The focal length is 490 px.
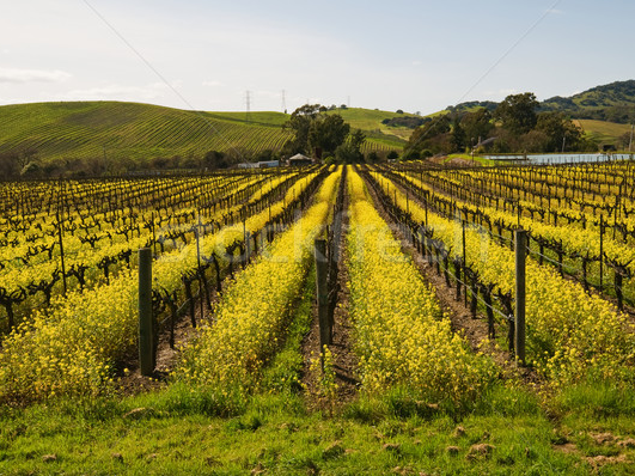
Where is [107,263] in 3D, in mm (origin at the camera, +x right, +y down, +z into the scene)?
(-5906, 721, 13779)

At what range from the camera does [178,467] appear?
493 centimetres

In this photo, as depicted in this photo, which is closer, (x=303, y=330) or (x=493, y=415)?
(x=493, y=415)

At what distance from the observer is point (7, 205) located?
43301 mm

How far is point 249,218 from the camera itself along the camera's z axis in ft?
88.8

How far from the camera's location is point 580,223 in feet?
70.3

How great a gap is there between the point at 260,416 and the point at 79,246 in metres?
16.6

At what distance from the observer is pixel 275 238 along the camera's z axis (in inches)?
792

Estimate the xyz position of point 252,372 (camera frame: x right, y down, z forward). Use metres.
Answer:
(-1.00, 2.09, 7.60)

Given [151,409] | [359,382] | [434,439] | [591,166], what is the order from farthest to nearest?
[591,166] > [359,382] > [151,409] > [434,439]

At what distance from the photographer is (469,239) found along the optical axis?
51.5ft

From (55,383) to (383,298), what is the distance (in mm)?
5830

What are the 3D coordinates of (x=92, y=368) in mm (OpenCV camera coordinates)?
(-3165, 1844, 6915)

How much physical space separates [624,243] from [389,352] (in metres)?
13.8

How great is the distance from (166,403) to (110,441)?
37.0 inches

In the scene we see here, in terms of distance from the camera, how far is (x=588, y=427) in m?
5.40

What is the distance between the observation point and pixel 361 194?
131 feet

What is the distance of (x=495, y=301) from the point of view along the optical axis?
1079cm

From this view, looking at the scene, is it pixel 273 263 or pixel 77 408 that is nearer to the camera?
pixel 77 408

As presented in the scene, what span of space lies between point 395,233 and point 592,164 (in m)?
44.3

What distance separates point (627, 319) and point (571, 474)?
20.8ft

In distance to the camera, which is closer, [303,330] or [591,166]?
[303,330]

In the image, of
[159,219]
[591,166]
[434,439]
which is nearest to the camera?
[434,439]
